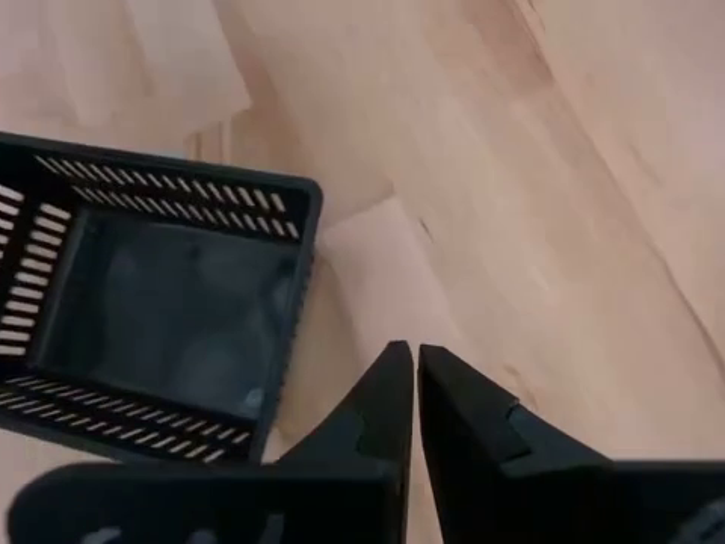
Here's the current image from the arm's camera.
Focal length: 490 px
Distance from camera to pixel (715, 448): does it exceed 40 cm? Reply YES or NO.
NO
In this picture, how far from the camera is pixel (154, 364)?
It's about 22.7 cm away.
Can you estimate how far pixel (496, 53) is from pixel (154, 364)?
approx 21.9 cm
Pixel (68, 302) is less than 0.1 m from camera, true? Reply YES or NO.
NO
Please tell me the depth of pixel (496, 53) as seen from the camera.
23.5 cm or so.
